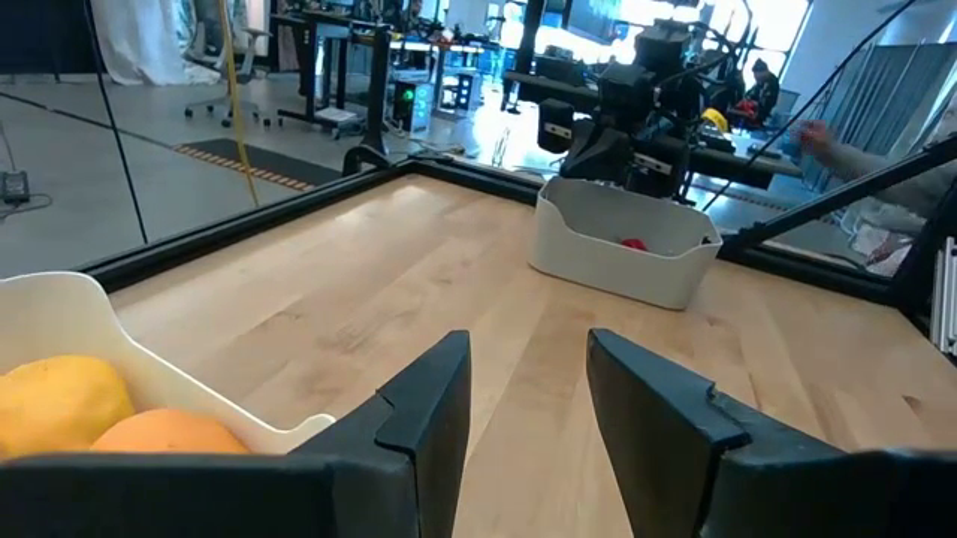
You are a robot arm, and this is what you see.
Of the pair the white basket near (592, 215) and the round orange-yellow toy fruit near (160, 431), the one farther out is the white basket.
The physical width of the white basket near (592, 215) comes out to 7.1 in.
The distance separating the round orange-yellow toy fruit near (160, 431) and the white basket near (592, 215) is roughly 20.2 in.
